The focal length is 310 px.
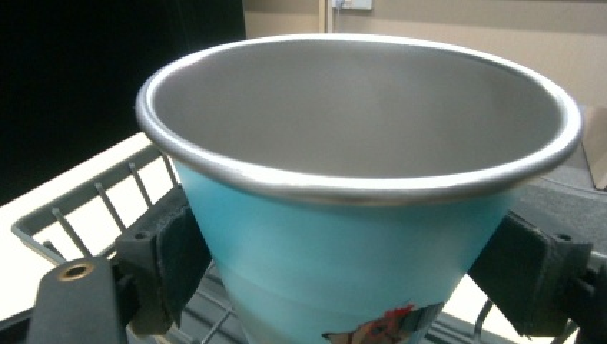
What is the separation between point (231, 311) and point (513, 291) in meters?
0.150

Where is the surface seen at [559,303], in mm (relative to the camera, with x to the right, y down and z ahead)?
(56, 28, 67)

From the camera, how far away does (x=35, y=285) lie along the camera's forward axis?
0.748 feet

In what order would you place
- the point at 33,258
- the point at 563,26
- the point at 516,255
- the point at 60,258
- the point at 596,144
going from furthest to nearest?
1. the point at 596,144
2. the point at 563,26
3. the point at 33,258
4. the point at 60,258
5. the point at 516,255

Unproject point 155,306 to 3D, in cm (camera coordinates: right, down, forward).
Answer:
(-3.2, 2.9, 6.8)

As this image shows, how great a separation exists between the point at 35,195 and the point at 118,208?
102 millimetres

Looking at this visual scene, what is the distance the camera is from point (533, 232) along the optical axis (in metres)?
0.067

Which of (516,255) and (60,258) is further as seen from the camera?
(60,258)

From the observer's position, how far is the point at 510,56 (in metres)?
1.115

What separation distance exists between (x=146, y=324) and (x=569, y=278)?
0.092 m

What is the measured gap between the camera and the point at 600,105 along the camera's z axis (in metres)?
1.075

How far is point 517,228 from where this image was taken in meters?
0.071

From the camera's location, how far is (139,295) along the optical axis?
0.067 metres

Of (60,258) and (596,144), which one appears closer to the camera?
(60,258)

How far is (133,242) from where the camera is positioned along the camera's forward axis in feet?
0.208

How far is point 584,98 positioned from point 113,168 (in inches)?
57.02

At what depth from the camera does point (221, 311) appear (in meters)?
0.181

